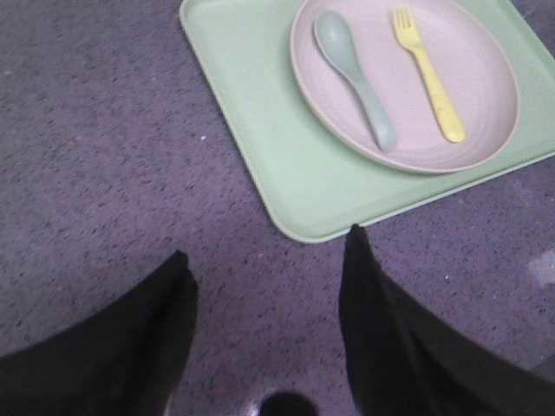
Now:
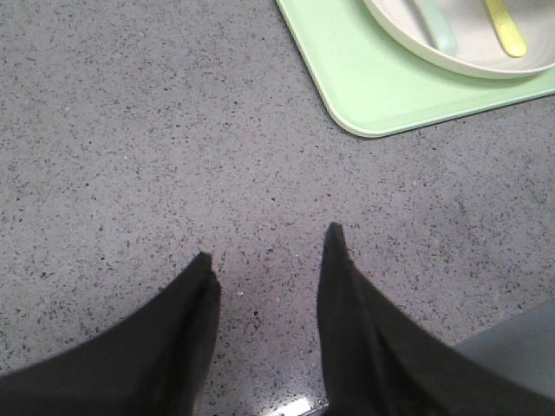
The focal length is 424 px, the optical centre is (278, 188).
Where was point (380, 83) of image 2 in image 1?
[322, 179]
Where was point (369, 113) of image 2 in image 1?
[312, 215]
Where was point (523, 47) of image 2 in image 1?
[461, 132]
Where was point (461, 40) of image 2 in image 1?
[401, 127]
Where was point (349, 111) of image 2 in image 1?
[291, 214]
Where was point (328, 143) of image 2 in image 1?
[272, 250]
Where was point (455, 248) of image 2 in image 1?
hidden
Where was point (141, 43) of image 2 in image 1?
[75, 153]
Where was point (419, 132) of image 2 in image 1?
hidden
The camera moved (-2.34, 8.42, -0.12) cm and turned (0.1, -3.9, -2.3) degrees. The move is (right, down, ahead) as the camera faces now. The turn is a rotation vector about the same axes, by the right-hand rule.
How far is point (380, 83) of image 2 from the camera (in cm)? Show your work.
Same point in image 1: (322, 179)
Lens distortion: small
With the camera's turn undone = (322, 179) rotated by (-0.1, 3.9, 2.3) degrees = (352, 182)
Disparity in y = 182 − 83 = 99 px
Pixels from centre = 182 − 188 = -6 px
Depth = (focal length × move down − pixels from centre × move ahead) ÷ disparity = (424 × 8.42 − (-6) × (-0.12)) ÷ 99 = (3570.08 − 0.72) ÷ 99 = 3569.36 ÷ 99 = 36.1 cm
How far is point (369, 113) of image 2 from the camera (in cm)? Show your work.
Same point in image 1: (312, 215)
Lens distortion: small
With the camera's turn undone = (312, 215) rotated by (-0.1, 3.9, 2.3) degrees = (340, 218)
Disparity in y = 218 − 113 = 105 px
Pixels from centre = 218 − 188 = 30 px
Depth = (focal length × move down − pixels from centre × move ahead) ÷ disparity = (424 × 8.42 − 30 × (-0.12)) ÷ 105 = (3570.08 − (-3.6)) ÷ 105 = 3573.68 ÷ 105 = 34.0 cm
